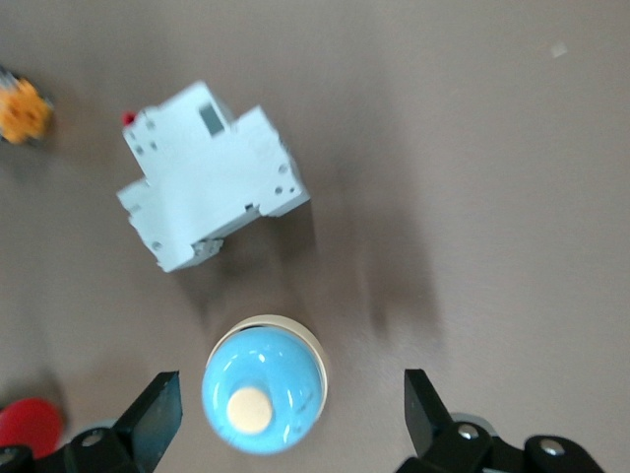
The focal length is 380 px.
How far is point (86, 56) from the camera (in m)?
0.207
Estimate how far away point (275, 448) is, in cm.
17.2
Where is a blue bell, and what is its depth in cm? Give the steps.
Position in the image: (262, 396)
Edge pixels: (245, 451), (285, 317)
Apparent size = sqrt((285 - 245)^2 + (451 - 317)^2) = 140 px
Real size: about 6.4 cm
Distance = focal length * real size / apparent size = 380 * 6.4 / 140 = 17.4 cm
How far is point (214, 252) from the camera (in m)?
0.196
